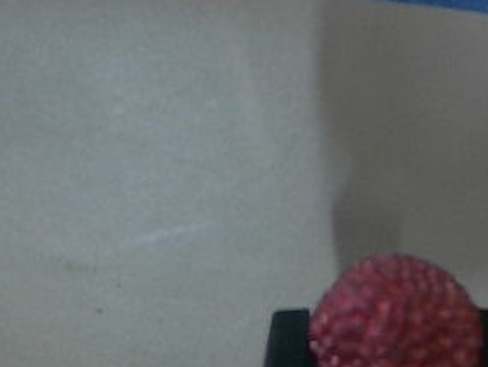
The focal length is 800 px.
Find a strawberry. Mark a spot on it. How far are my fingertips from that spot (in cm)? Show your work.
Where the fingertips would meet: pixel (391, 359), depth ≈ 16.0 cm
Strawberry: pixel (394, 331), depth ≈ 13.6 cm
Ahead = object depth − fingertip depth = 13.6 − 16.0 = -2.4 cm
Right of the fingertips ≈ -0.1 cm
Down from the fingertips ≈ -1.4 cm
Distance = √(ahead² + right² + down²) = √((-2.4)² + (-0.1)² + (-1.4)²) = 2.8 cm
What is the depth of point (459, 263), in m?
0.17
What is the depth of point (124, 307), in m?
0.17
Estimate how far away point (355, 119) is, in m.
0.16
